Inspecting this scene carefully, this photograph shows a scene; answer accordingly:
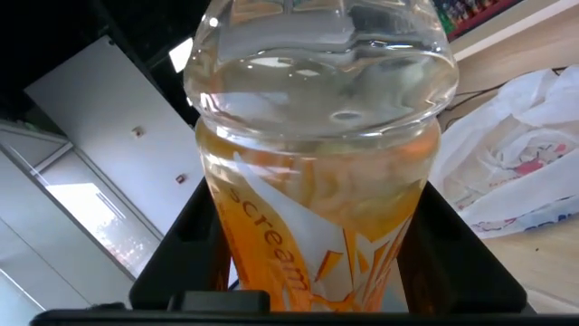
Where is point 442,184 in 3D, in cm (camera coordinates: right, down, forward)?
(28.9, 4.2, 56.2)

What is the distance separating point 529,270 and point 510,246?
0.130ft

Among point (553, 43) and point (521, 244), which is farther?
point (553, 43)

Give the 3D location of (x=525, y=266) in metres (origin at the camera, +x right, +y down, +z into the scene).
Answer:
(0.274, 0.123, 0.346)

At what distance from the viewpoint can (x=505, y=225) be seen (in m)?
0.363

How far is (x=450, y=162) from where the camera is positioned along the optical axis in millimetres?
566

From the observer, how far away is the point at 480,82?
76.4 centimetres

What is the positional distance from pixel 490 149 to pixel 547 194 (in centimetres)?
23.0

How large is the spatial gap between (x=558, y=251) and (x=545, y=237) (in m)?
0.023

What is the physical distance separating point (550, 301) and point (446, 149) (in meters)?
0.307

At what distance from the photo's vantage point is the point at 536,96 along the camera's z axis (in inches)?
16.03

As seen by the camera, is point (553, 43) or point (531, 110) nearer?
point (531, 110)

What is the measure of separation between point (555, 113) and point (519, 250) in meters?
0.188

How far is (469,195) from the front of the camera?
513mm

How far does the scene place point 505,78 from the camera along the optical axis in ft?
2.296

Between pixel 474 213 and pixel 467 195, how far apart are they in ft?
0.496

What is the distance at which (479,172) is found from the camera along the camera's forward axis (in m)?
0.534

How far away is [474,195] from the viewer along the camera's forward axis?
0.504m

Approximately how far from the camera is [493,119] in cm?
51.4

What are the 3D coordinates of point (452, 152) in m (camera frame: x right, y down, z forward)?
(0.309, -0.018, 0.564)
